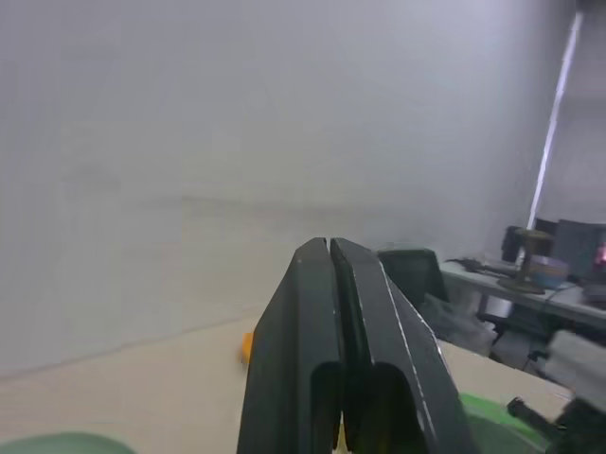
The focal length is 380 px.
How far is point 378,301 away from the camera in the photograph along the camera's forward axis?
0.069m

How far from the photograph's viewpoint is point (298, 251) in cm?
8.8

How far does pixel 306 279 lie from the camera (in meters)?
0.071

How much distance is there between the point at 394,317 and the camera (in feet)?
0.218

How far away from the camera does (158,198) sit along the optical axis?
1.947 feet

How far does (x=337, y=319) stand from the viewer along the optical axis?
0.065 m

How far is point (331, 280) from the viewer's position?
73mm

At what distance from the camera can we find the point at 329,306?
0.215 feet

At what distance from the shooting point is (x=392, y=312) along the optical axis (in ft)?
0.221
